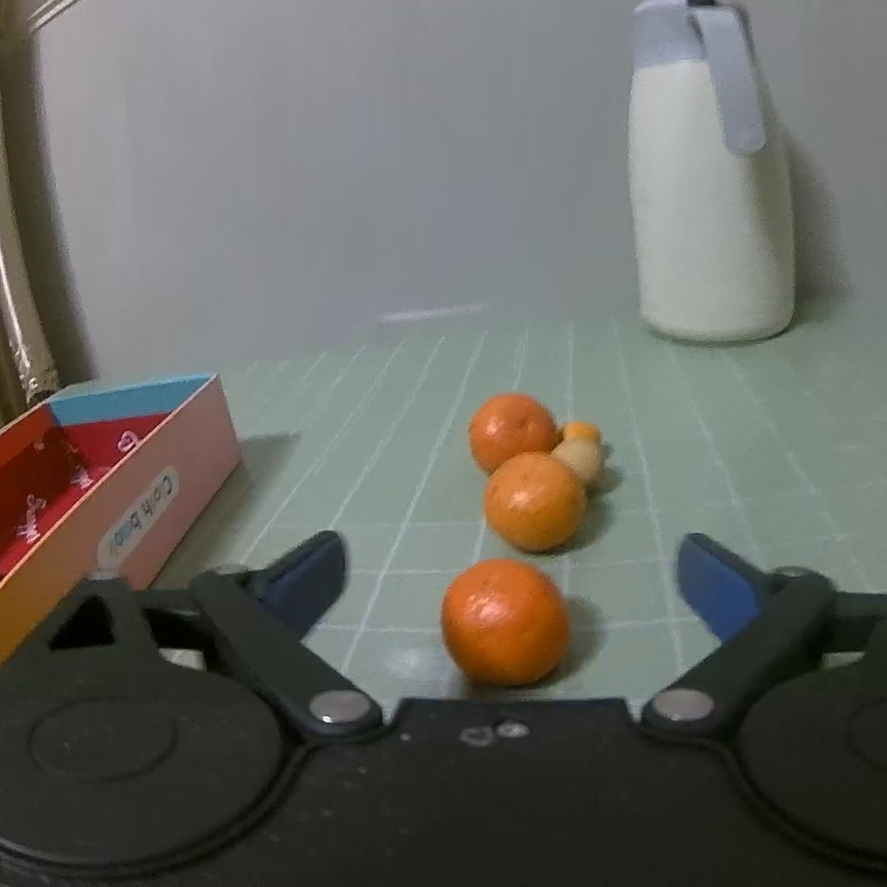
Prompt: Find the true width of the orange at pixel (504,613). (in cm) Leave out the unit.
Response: 3.8

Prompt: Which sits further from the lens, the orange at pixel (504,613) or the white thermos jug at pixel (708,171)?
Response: white thermos jug

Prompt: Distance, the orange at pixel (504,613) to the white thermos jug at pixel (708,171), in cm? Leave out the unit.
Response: 34.3

